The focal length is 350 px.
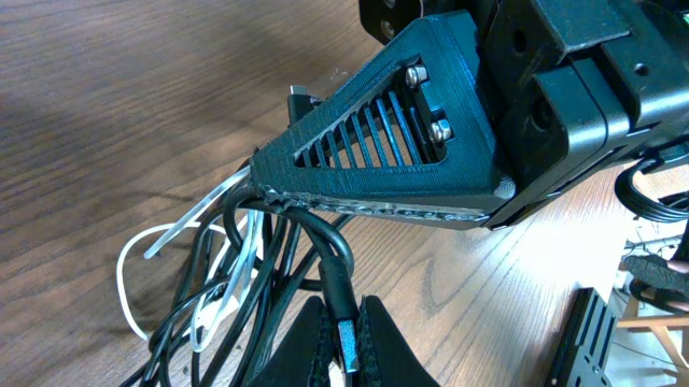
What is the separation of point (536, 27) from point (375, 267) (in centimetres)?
29.0

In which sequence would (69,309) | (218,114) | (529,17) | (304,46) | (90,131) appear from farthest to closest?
1. (304,46)
2. (218,114)
3. (90,131)
4. (69,309)
5. (529,17)

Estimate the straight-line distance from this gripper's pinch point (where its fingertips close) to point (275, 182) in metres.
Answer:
0.048

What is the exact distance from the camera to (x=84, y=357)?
0.221 meters

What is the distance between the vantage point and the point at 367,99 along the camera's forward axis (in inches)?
4.58

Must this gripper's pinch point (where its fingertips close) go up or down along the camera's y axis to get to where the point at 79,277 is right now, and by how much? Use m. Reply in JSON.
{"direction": "down", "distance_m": 0.023}

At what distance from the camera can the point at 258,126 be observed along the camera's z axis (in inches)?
13.15

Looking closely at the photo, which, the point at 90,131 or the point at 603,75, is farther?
the point at 90,131

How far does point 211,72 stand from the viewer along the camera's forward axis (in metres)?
0.328

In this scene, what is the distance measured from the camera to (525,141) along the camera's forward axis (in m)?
0.086

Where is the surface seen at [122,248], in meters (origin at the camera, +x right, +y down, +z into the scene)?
(-0.162, 0.039, 0.249)

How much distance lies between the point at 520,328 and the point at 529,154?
41.0cm

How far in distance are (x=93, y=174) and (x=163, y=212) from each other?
0.055 meters

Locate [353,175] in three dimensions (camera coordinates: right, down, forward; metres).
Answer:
(0.002, -0.006, 0.107)

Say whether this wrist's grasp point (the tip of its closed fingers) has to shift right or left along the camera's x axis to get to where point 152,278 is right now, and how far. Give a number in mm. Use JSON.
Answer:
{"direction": "left", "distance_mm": 141}

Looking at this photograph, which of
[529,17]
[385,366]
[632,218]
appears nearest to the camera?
[385,366]

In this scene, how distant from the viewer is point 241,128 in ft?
1.066

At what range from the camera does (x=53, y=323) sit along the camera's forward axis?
219 millimetres

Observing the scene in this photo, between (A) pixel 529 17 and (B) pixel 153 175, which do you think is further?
(B) pixel 153 175

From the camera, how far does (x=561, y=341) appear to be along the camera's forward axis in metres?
0.442

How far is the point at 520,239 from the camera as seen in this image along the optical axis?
1.552 ft

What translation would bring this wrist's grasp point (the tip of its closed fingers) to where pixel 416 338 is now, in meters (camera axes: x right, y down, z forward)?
(0.069, 0.109, 0.250)

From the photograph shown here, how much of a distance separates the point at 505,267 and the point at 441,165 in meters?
0.397

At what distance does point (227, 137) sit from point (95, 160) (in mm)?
102

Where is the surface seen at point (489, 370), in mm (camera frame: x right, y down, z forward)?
(154, 191, 376)

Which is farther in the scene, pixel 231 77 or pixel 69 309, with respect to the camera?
pixel 231 77

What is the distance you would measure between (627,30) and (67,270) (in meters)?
0.305
